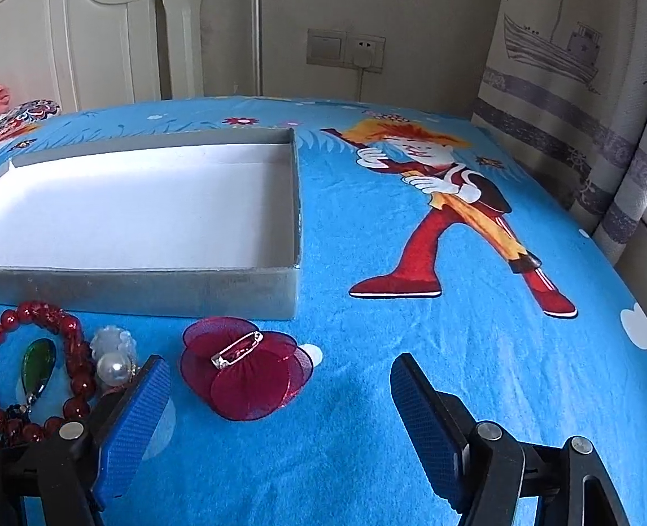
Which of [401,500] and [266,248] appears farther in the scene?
[266,248]

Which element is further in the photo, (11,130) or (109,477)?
(11,130)

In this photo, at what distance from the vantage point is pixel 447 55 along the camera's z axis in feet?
2.161

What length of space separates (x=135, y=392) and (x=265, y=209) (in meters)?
0.162

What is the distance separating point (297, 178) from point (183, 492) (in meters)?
0.170

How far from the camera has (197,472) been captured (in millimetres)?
101

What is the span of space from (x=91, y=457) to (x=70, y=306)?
0.118 meters

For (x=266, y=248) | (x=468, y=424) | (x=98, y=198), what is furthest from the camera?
(x=98, y=198)

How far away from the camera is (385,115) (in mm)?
458

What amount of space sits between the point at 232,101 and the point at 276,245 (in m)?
0.349

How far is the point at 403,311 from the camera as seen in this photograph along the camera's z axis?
0.172 meters

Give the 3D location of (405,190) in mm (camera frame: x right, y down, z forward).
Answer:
(68, -59, 275)

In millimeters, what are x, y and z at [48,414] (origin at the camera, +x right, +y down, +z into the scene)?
(-113, 64, 102)

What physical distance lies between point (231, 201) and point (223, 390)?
0.151m

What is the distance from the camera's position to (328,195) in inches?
10.02

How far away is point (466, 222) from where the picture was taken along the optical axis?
0.247 metres

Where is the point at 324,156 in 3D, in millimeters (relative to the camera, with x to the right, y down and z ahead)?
(3, -98, 312)

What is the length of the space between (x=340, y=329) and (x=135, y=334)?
3.81 inches

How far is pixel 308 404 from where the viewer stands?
0.129m

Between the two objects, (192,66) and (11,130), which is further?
(192,66)

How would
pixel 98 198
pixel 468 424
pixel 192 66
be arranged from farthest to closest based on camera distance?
pixel 192 66 > pixel 98 198 > pixel 468 424

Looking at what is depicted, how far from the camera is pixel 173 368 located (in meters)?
0.133

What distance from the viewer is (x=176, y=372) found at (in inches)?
5.20
